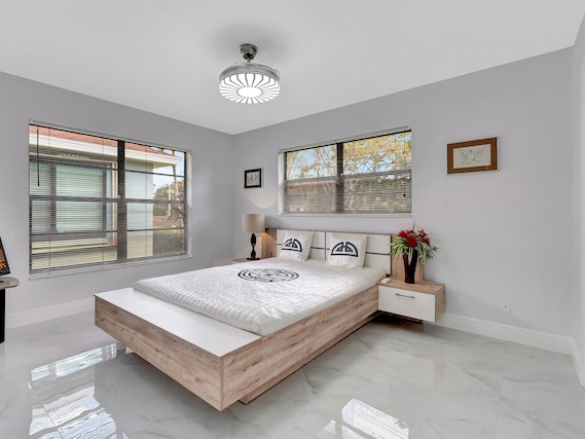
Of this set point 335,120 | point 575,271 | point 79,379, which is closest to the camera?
point 79,379

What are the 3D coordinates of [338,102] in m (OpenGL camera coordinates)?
(0.58, 1.48, -3.81)

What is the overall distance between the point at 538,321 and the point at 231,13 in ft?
11.8

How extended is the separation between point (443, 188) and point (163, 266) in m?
3.80

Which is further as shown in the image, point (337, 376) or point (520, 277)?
point (520, 277)

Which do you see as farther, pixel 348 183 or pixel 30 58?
pixel 348 183

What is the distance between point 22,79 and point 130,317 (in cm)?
282

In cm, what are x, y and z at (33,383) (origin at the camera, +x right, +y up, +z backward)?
(-182, -115, -204)

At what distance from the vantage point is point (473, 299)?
3.08 metres

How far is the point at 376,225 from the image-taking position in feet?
12.2

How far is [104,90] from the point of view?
3.36m

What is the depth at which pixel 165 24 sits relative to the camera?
2.20m

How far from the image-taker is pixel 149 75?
300 cm

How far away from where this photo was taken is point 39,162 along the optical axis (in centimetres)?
324

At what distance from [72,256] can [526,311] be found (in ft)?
15.9

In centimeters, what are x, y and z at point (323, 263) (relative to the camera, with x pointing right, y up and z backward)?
(39, -56, -382)

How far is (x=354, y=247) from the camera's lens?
11.8 feet

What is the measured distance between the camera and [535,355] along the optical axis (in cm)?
262

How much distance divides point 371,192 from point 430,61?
5.09 feet

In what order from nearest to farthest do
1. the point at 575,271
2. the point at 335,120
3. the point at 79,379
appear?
the point at 79,379, the point at 575,271, the point at 335,120

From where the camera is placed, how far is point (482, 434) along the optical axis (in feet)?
5.51

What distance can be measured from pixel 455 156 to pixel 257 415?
9.71ft

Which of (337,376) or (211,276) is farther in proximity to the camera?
(211,276)
